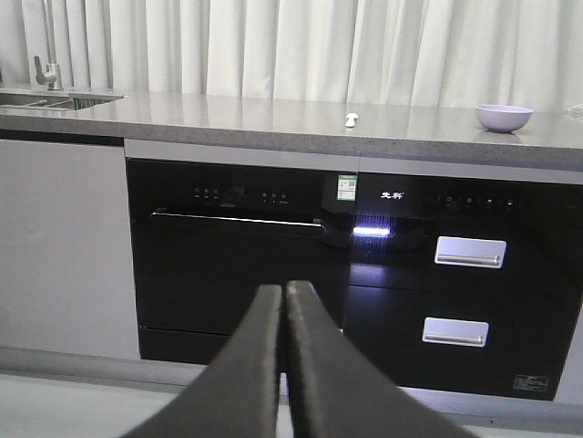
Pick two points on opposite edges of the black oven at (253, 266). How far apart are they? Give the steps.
Actual size ≈ 57.1 cm
Endpoints: (134, 259), (348, 272)
Apparent size = √((348 − 134)² + (272 − 259)²) = 214 px
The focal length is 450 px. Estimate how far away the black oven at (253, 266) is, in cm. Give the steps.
Depth = focal length × actual size ÷ apparent size = 450 × 57.1 ÷ 214 = 120.1 cm
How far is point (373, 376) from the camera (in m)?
0.076
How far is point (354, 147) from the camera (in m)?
1.065
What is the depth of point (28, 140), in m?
1.154
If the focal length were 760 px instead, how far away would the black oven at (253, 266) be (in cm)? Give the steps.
Depth = focal length × actual size ÷ apparent size = 760 × 57.1 ÷ 214 = 202.8 cm
